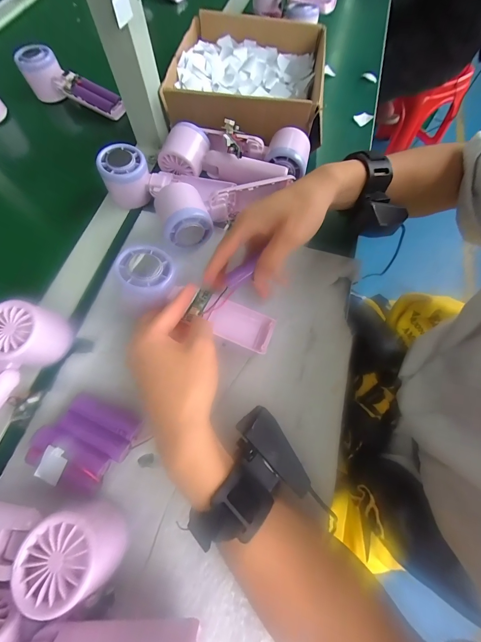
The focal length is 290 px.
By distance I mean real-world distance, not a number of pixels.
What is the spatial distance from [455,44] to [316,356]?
1181 millimetres

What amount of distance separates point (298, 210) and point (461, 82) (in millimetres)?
1372

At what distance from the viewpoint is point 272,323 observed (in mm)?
302

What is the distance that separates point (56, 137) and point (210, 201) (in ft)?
1.278

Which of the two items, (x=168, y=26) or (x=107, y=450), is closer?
(x=107, y=450)

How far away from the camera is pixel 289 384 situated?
29.2 cm

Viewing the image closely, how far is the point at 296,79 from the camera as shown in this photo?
1.487ft

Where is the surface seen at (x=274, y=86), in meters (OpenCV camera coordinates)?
(0.051, -0.352, 0.424)

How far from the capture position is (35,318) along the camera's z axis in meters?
0.271

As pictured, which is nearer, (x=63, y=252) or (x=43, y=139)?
(x=43, y=139)

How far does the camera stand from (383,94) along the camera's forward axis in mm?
1063

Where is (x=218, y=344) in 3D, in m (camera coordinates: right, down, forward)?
(-0.022, 0.025, 0.307)

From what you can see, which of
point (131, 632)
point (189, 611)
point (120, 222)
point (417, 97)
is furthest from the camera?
point (417, 97)

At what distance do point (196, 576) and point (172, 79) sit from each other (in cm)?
57.9

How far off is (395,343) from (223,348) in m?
0.243

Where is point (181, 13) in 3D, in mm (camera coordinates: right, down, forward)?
(-126, -657, 608)

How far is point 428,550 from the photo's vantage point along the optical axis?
315 mm

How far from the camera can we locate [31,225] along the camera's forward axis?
714mm

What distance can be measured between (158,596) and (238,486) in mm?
112

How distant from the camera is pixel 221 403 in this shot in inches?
10.78

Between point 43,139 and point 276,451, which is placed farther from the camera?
point 43,139

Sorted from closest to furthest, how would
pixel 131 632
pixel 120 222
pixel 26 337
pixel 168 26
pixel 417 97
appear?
pixel 131 632 < pixel 26 337 < pixel 120 222 < pixel 168 26 < pixel 417 97

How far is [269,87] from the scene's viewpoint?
424mm
